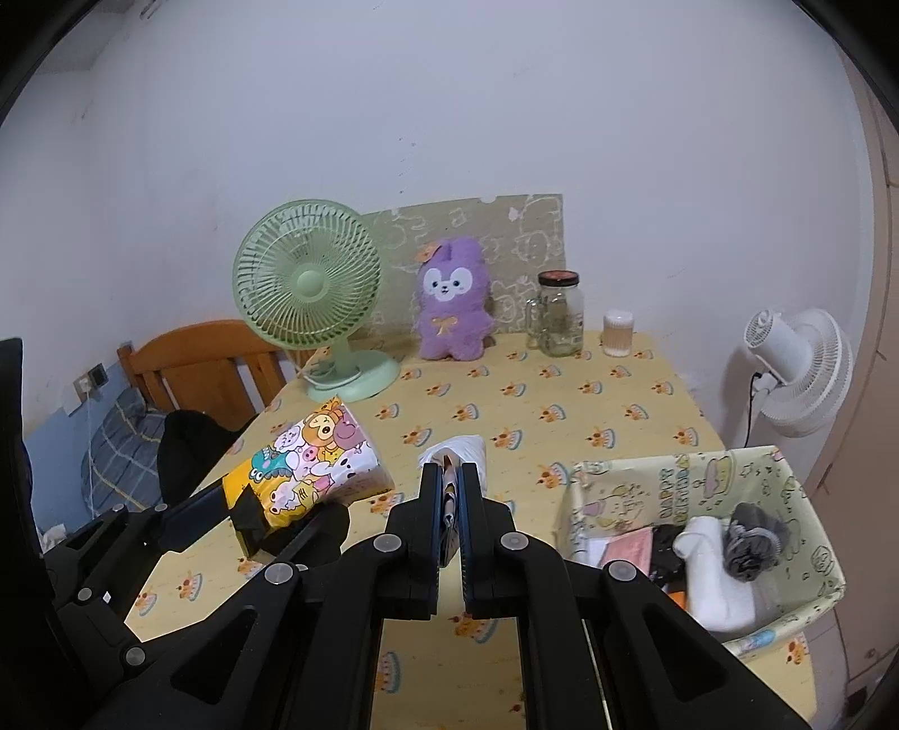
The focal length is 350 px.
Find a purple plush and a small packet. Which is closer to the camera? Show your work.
Purple plush: at (454, 323), depth ≈ 59.8 cm
Small packet: at (323, 460), depth ≈ 13.3 cm
Compare the depths: 13.3 < 59.8
Closer: small packet
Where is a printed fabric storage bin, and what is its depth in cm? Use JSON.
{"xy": [610, 497], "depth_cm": 23.5}
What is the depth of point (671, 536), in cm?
21.4
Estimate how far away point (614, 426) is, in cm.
40.6
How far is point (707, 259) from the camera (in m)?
0.54
